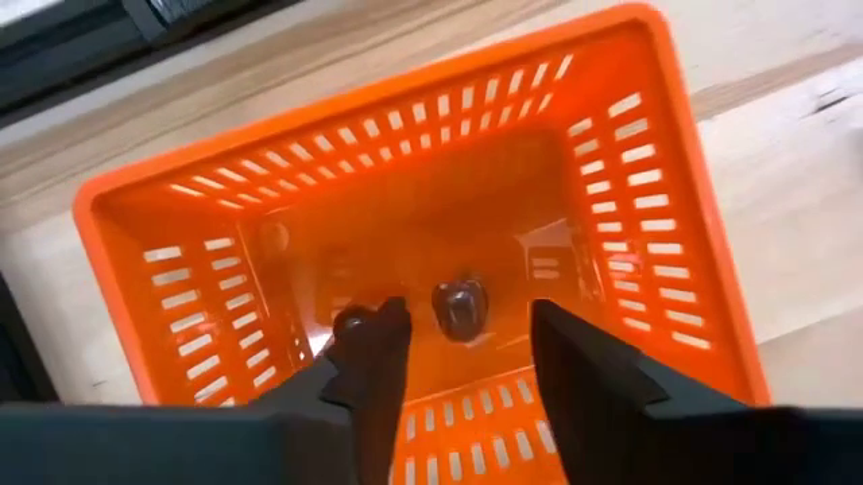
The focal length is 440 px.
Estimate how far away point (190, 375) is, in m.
0.127
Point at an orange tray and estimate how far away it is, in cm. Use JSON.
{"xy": [502, 169], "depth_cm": 15.9}
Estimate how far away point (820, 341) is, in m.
0.164
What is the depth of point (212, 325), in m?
0.135
